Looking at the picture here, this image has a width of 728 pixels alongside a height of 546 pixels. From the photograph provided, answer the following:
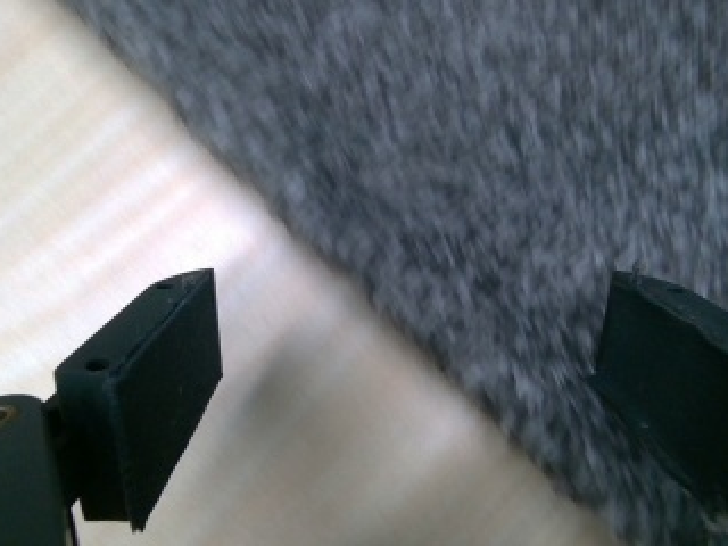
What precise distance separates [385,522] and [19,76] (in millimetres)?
159

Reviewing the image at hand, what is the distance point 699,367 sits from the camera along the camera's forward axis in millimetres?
68

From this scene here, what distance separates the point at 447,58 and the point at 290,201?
2.16 inches

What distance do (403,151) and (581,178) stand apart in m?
0.040

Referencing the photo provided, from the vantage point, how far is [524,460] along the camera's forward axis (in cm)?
10.4

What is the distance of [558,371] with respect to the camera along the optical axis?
0.090 metres

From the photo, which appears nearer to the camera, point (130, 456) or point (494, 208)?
point (130, 456)

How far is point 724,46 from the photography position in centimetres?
11.1

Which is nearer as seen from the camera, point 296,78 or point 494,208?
point 494,208

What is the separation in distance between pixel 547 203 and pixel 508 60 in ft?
0.146

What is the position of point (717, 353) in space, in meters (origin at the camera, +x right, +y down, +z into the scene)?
(0.047, 0.011, 0.065)

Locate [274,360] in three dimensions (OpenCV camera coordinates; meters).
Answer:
(-0.021, 0.020, 0.115)

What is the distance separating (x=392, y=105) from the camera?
12.3cm

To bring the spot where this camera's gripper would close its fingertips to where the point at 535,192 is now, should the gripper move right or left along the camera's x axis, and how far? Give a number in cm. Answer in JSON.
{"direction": "right", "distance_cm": 2.4}

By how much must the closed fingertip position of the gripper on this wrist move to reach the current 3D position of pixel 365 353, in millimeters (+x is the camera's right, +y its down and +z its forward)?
(-10, 12, 1)

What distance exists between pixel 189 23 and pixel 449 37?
74mm

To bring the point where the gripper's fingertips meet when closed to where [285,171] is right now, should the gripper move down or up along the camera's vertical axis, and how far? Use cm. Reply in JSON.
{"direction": "up", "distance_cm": 3.1}

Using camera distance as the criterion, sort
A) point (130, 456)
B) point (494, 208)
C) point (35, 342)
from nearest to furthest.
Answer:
1. point (130, 456)
2. point (494, 208)
3. point (35, 342)

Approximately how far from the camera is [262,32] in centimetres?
13.8

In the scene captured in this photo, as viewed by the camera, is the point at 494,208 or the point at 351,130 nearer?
the point at 494,208

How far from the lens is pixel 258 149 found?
0.416 feet

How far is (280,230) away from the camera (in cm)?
12.4

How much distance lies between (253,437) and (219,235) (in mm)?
50

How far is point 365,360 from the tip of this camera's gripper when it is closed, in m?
0.017

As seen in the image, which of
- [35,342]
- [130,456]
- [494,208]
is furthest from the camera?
[35,342]

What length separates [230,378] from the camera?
11.4 cm

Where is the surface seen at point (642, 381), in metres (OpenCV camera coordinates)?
(0.044, 0.017, 0.078)
